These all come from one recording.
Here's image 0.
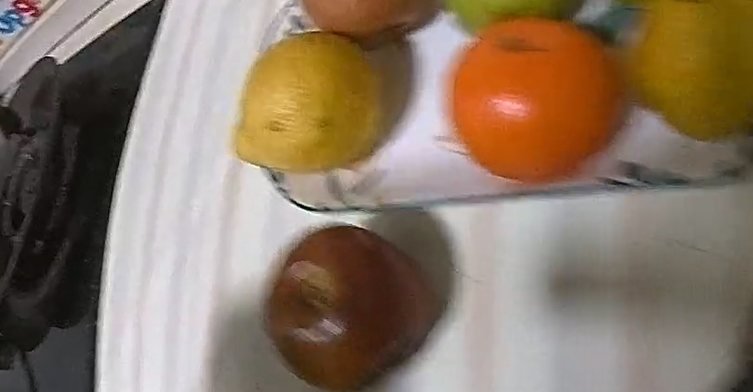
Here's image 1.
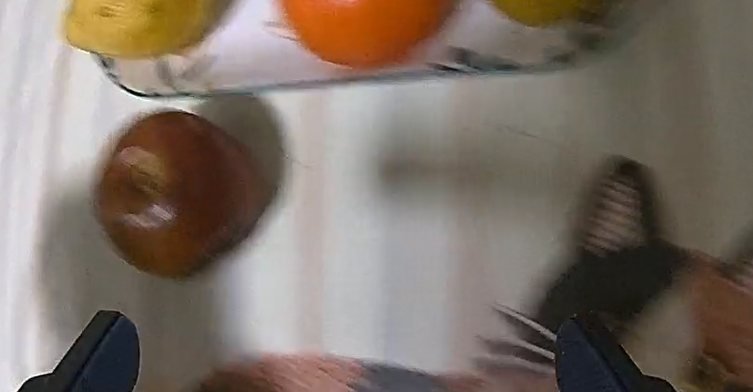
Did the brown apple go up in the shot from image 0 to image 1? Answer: yes
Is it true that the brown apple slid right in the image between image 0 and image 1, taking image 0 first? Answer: no
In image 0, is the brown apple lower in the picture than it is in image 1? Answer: yes
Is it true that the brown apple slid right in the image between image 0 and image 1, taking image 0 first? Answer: no
